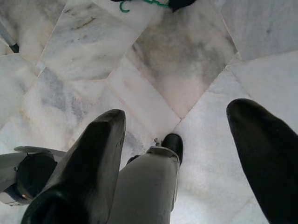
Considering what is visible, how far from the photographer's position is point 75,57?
73.6cm

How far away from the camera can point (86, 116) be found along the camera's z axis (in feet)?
2.33

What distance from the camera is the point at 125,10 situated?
2.322 feet

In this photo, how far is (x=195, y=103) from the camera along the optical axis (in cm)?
63.8

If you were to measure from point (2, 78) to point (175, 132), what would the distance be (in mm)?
766

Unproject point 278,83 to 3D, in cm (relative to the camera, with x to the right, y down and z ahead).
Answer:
(41.5, -8.2, 59.8)

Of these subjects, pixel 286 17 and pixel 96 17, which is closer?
pixel 286 17

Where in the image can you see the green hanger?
[158, 3]

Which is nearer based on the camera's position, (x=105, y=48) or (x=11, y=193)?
(x=11, y=193)

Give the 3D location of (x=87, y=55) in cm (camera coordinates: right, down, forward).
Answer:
(-23.7, -20.8, 72.6)

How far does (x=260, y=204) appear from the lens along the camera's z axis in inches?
2.90

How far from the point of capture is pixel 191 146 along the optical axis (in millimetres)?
632

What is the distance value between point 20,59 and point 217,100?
0.81 metres

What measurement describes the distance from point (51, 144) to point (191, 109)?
1.806ft

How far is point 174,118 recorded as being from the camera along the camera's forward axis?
2.124 ft

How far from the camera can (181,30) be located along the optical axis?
2.173ft

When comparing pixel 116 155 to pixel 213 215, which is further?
pixel 213 215

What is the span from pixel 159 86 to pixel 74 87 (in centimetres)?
33.0
